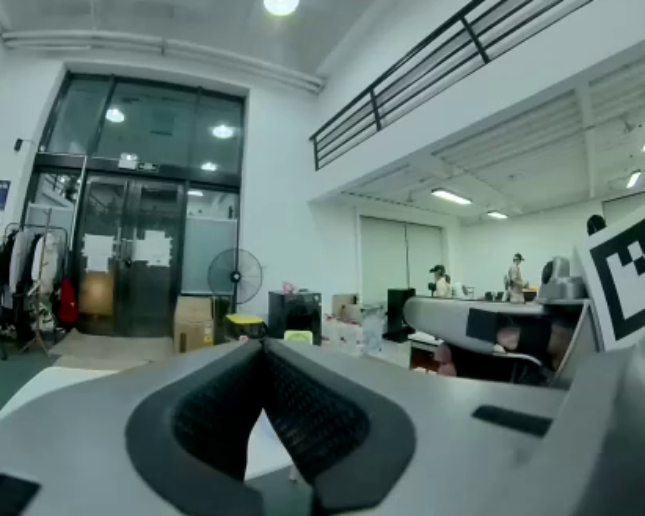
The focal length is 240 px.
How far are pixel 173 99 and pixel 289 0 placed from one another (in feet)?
9.50

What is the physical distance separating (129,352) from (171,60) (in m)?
5.31

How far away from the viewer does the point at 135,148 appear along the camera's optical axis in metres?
3.08

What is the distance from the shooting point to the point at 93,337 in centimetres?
254.7

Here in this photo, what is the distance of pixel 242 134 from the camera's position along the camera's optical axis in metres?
4.24

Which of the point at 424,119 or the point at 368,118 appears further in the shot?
the point at 368,118

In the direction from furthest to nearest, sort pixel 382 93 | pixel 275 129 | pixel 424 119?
1. pixel 275 129
2. pixel 382 93
3. pixel 424 119

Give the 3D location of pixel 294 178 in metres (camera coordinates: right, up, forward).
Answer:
(-0.518, 1.570, 4.495)

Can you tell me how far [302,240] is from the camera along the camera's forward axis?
4.53m

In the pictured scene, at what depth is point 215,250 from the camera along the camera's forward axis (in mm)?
3878

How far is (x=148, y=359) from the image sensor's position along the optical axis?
2463mm

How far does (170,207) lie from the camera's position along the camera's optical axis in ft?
11.22

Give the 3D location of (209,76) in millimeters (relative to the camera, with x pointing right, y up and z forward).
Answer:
(-2081, 3621, 3511)

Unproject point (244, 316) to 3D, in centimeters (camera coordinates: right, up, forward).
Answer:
(-110.8, -87.4, 333.9)

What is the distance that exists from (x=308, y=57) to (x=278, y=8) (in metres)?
1.61

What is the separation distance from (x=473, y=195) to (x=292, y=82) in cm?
479.9

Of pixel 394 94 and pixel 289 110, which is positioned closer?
pixel 394 94

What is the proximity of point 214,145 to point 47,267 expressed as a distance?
3.58 meters

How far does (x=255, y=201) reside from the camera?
4.02 m

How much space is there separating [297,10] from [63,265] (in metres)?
6.18

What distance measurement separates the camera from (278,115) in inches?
172.08

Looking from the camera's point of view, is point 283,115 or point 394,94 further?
point 283,115

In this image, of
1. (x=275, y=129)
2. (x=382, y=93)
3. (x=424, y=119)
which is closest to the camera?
(x=424, y=119)
